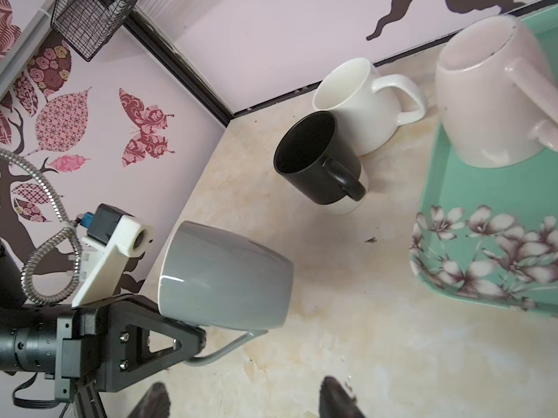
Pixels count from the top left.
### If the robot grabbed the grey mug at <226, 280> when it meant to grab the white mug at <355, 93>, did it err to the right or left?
Left.

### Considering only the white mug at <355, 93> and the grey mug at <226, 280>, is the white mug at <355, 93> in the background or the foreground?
The background.

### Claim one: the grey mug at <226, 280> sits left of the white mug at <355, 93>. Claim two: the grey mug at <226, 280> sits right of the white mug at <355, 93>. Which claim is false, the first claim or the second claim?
The second claim.

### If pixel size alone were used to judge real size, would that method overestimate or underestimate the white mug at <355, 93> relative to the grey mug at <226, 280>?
Underestimate.

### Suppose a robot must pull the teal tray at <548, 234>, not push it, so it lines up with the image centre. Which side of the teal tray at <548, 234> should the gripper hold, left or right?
Left.

